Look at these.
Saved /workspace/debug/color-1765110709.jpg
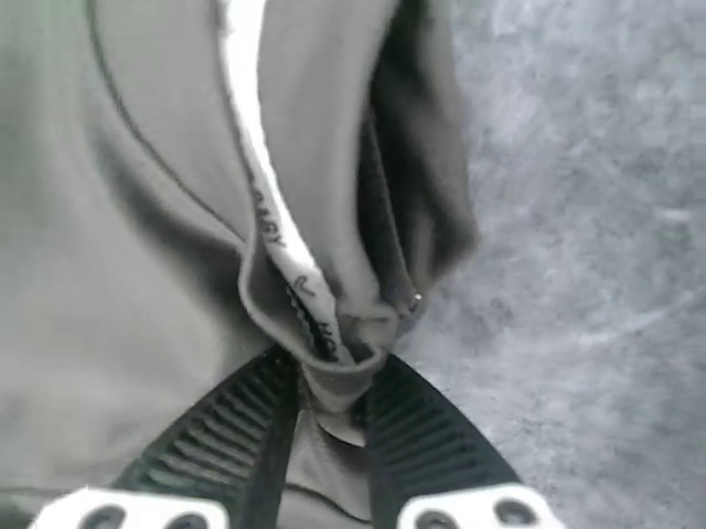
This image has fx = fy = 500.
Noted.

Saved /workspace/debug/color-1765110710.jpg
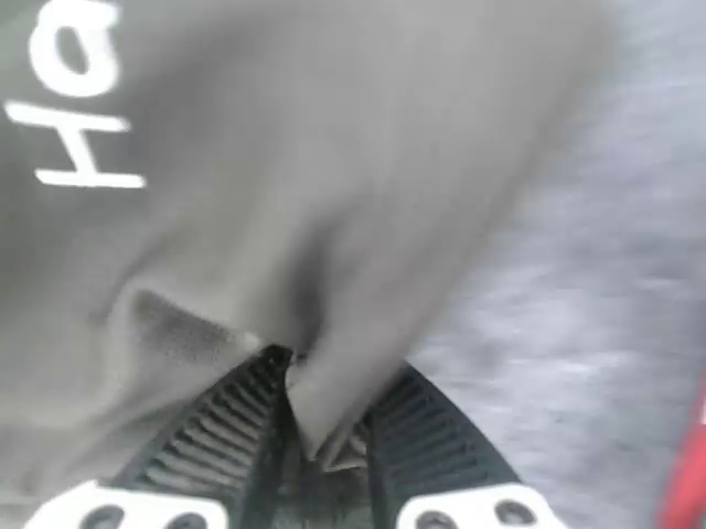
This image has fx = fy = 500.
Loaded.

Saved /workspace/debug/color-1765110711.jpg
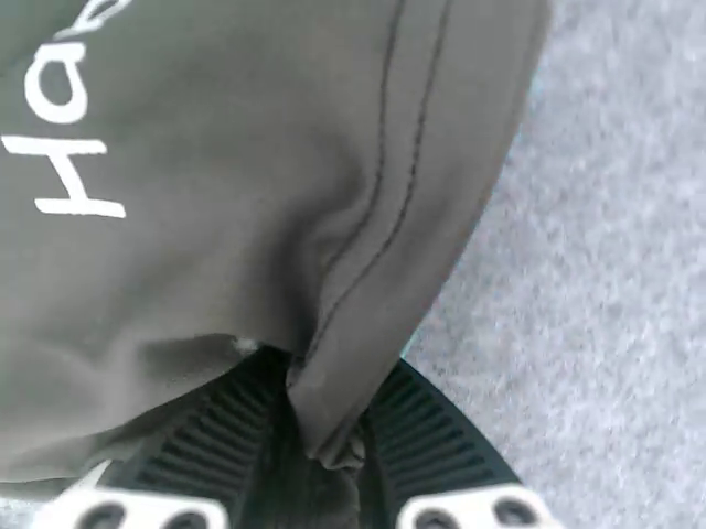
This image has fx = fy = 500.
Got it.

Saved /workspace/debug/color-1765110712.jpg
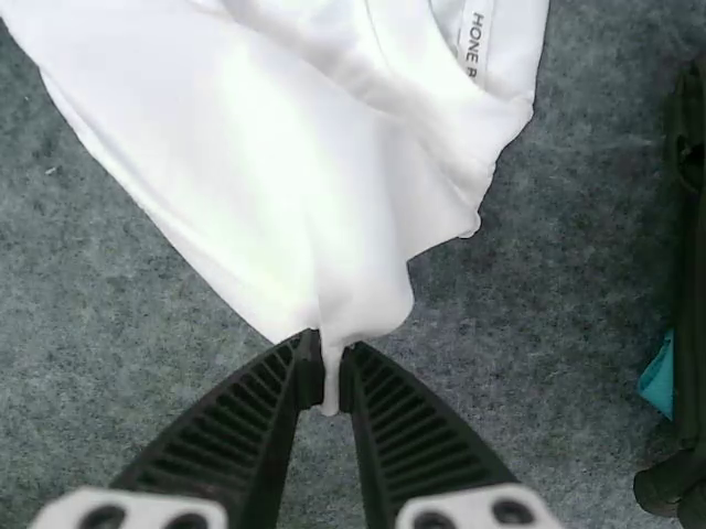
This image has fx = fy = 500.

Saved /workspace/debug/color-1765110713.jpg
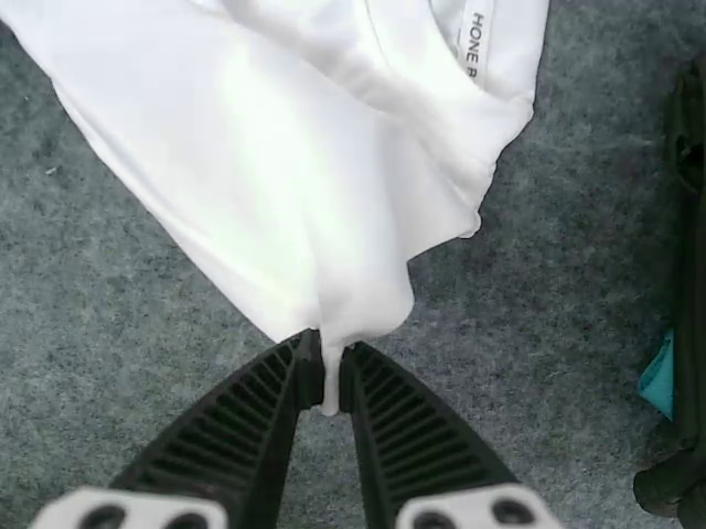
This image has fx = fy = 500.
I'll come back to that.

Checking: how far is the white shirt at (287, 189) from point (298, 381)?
approximately 5.7cm
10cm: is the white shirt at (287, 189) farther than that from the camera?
yes
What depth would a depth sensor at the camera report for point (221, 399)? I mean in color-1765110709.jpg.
approximately 10.0cm
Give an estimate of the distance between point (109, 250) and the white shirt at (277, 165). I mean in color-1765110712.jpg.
approximately 7.1cm
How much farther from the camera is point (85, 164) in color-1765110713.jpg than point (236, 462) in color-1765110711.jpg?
7.7cm
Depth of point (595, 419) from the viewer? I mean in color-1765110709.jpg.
approximately 12.9cm
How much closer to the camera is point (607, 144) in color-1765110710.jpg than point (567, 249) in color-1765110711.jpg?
3.8cm
